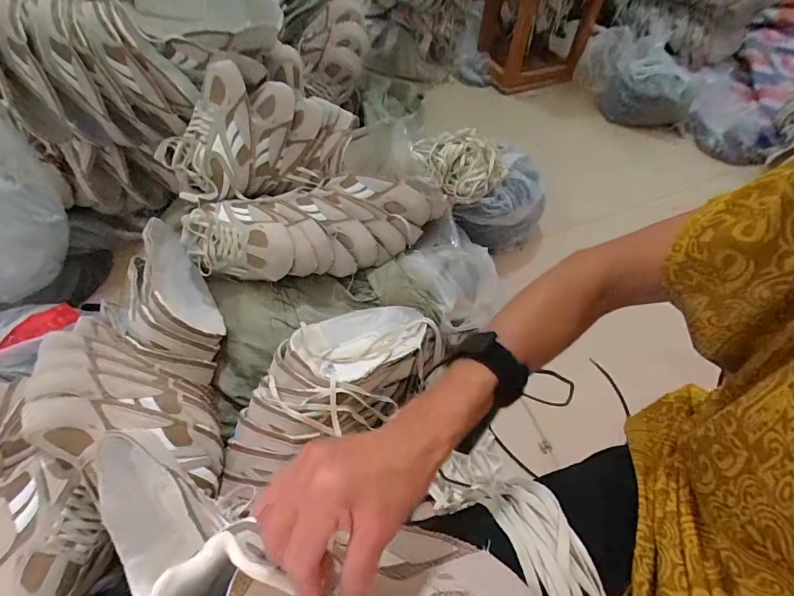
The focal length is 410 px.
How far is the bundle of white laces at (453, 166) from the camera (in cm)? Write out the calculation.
Opposite edges: (443, 132), (486, 195)
True span: about 16.1 cm
Apparent span = sqrt((486 - 443)^2 + (195 - 132)^2) = 76 px
Distance from the camera = focal length * true span / apparent span = 410 * 16.1 / 76 = 86.9 cm
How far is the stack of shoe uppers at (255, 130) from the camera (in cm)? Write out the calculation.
Opposite edges: (192, 111), (338, 172)
True span: about 30.4 cm
Apparent span = sqrt((338 - 192)^2 + (172 - 111)^2) = 158 px
Distance from the camera = focal length * true span / apparent span = 410 * 30.4 / 158 = 78.9 cm
